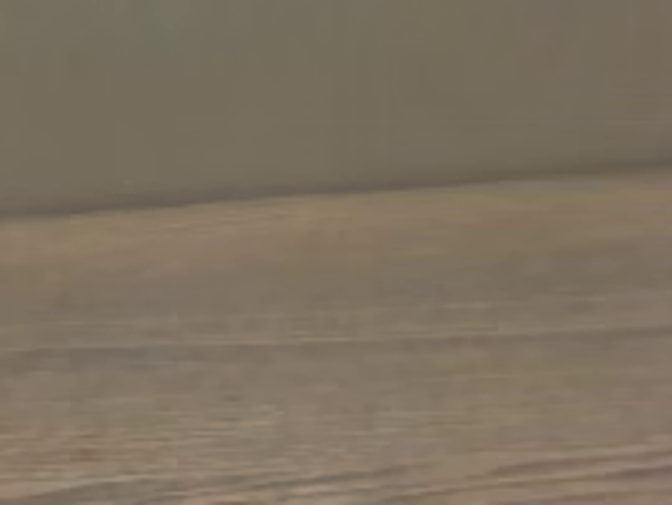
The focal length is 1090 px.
If you stretched a string from pixel (610, 202) straight to pixel (272, 433), how long would it be (cm)?
Answer: 26.3 cm
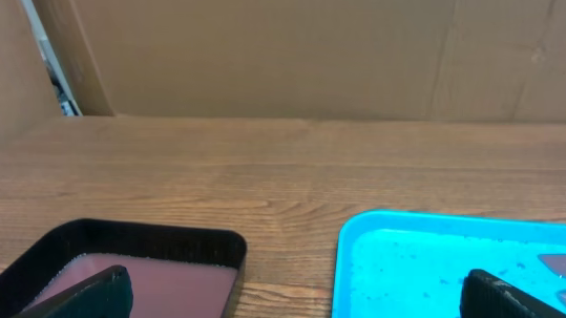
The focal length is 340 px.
If you stretched a string from pixel (435, 61) straight to pixel (142, 284), how long would it be (cm)?
Answer: 51.6 cm
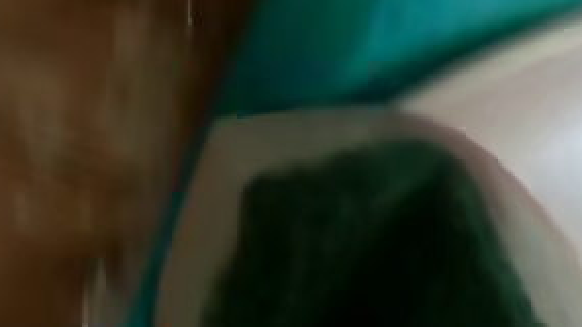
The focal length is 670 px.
If you stretched a string from pixel (313, 66) straight to pixel (417, 19), how long would it be (cm)?
Answer: 1.6 cm
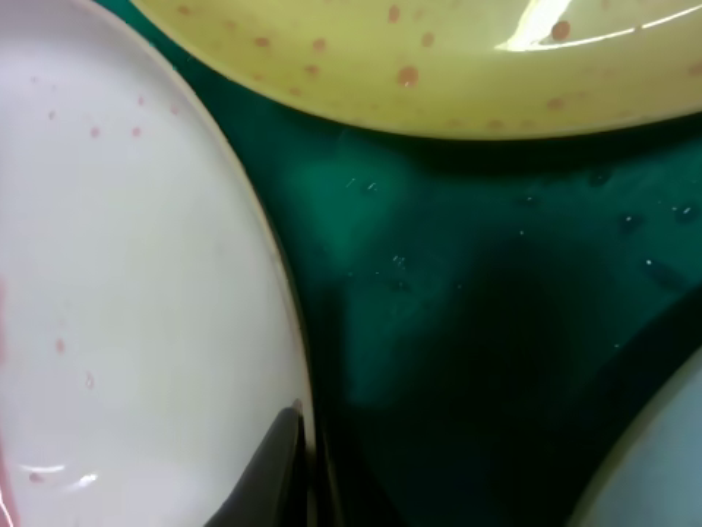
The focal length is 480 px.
If you stretched a string from pixel (468, 76) straight to pixel (628, 212), how long would it be (cm)?
Answer: 3.7 cm
